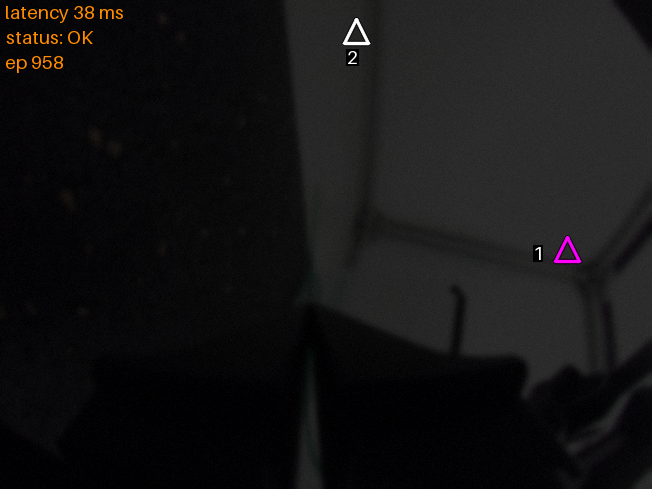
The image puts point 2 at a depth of 0.366 meters.
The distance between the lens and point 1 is 0.692 meters.
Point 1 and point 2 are 0.797 meters apart.
